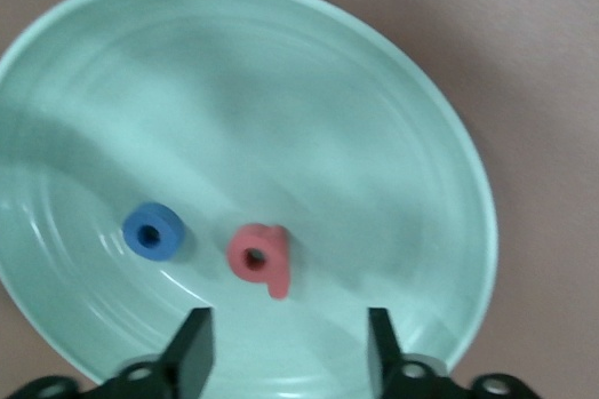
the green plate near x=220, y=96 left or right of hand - left
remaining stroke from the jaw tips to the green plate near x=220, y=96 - 0.9 centimeters
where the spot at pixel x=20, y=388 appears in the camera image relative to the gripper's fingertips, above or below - below
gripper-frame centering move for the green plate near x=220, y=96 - left 2.6 centimeters, then up 8.6 centimeters
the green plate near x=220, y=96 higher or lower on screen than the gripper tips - higher
